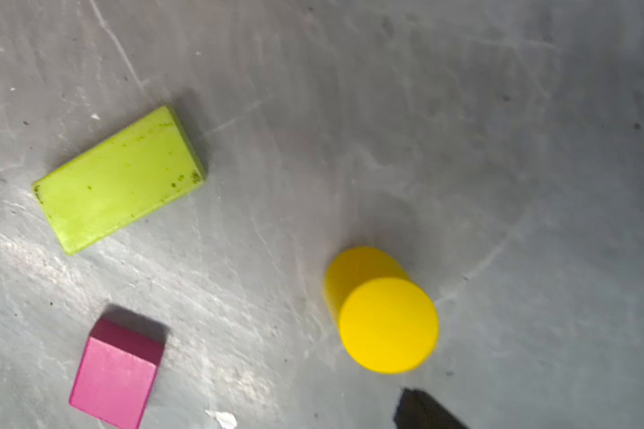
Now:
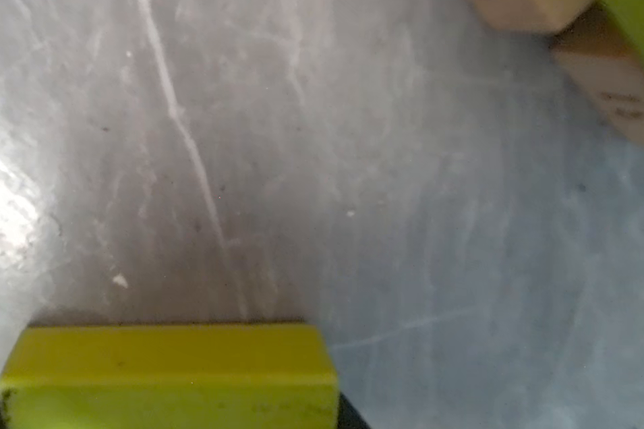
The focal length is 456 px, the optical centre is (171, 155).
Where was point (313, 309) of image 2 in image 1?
[193, 110]
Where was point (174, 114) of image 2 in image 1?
[103, 24]
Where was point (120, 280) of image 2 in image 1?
[95, 116]
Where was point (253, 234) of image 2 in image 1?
[153, 75]
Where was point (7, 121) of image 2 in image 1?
[32, 47]
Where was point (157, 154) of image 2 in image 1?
[99, 45]
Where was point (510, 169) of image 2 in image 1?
[269, 9]
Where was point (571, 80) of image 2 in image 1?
out of view
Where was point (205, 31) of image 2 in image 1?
out of view
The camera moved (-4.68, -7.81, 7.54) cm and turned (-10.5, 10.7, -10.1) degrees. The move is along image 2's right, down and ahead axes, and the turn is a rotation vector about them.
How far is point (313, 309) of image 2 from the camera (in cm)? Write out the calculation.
Same point in image 1: (193, 110)
Lens distortion: small, but non-square pixels can throw off triangulation
Estimated depth ≈ 9.3 cm
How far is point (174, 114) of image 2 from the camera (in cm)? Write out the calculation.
Same point in image 1: (103, 24)
Lens distortion: small, but non-square pixels can throw off triangulation
Estimated depth ≈ 8.2 cm
